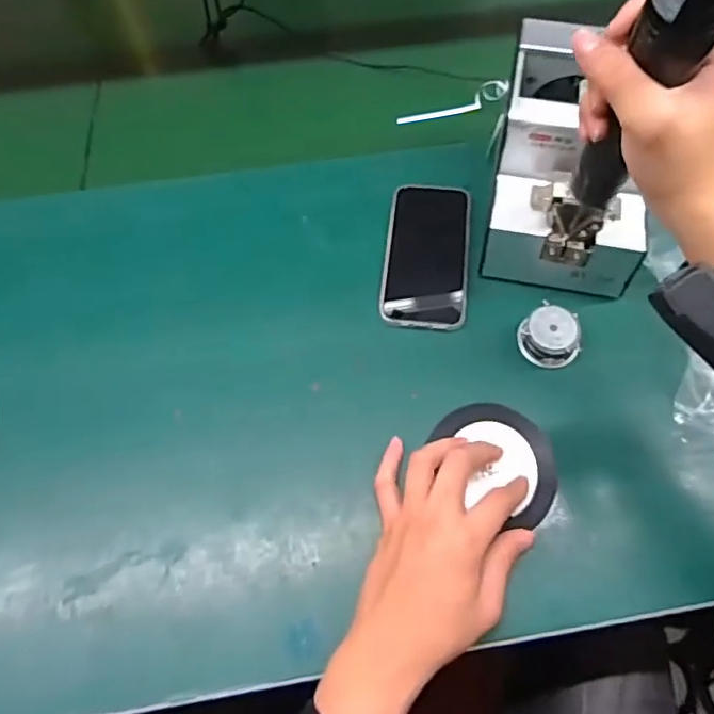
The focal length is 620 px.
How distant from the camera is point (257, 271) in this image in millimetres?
582

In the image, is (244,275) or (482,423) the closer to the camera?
(482,423)

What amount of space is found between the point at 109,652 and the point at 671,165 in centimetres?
46.3

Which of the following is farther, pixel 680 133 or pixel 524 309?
pixel 524 309

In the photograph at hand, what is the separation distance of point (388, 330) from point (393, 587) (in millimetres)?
200

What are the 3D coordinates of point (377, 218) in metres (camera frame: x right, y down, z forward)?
(0.020, -0.133, 0.575)

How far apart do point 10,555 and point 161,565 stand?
0.367ft

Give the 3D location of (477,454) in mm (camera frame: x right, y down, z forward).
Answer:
(88, 67, 456)

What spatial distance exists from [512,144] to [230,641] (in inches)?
16.65

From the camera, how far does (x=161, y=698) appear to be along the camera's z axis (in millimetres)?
447

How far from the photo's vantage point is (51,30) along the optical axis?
94.9cm

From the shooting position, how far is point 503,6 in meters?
0.935

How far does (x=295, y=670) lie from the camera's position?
44.7 centimetres

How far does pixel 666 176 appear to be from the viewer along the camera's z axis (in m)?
0.302

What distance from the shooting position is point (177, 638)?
1.510 ft

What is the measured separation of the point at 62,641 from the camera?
1.522ft

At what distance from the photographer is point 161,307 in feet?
1.883

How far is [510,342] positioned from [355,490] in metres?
0.177

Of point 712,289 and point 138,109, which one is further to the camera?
point 138,109

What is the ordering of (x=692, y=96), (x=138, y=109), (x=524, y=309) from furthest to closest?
(x=138, y=109) > (x=524, y=309) > (x=692, y=96)

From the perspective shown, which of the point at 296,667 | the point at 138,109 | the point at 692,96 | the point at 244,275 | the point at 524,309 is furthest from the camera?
the point at 138,109

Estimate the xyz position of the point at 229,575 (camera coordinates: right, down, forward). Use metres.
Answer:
(-0.087, 0.149, 0.475)

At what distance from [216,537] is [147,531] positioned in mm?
52
